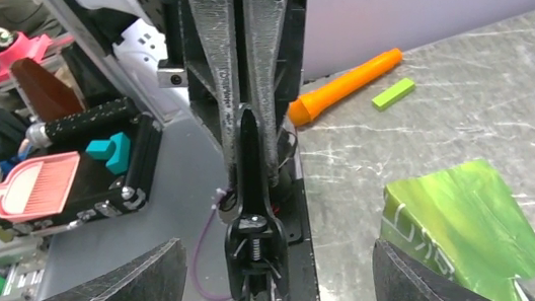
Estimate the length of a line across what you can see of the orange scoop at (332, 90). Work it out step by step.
True size: about 23.2 cm
Endpoints: (291, 118), (398, 48)
Apparent size = sqrt((398 - 291)^2 + (118 - 48)^2) = 128 px
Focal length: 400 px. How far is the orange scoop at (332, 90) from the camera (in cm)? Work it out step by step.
Distance from the camera = focal length * true size / apparent size = 400 * 23.2 / 128 = 72.5 cm
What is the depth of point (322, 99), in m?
0.702
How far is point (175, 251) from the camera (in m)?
0.135
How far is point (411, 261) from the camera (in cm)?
11.7
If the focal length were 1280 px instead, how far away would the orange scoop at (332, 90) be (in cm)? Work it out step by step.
Distance from the camera = focal length * true size / apparent size = 1280 * 23.2 / 128 = 232.0 cm
